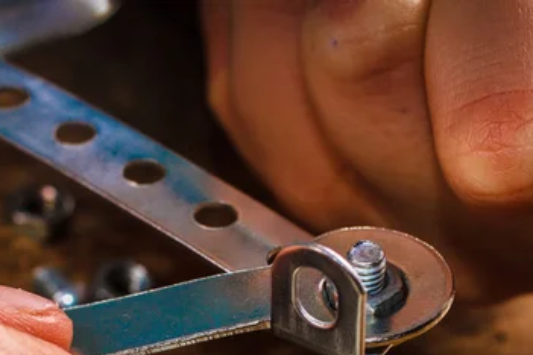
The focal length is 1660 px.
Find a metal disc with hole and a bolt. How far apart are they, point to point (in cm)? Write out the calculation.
Metal disc with hole: pixel (415, 276), depth ≈ 16.4 cm
Bolt: pixel (371, 279), depth ≈ 16.0 cm
Offset across the image ≈ 0.5 cm
Depth offset = 16.4 − 16.0 = 0.4 cm
Distance = √(offset across the image² + depth offset²) = √(0.5² + 0.4²) = 0.6 cm
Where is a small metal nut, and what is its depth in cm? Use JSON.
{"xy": [374, 299], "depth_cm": 16.1}
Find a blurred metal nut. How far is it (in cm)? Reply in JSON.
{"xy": [40, 211], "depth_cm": 21.7}
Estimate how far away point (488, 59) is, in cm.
16.8
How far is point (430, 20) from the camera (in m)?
0.175
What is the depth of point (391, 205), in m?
0.192
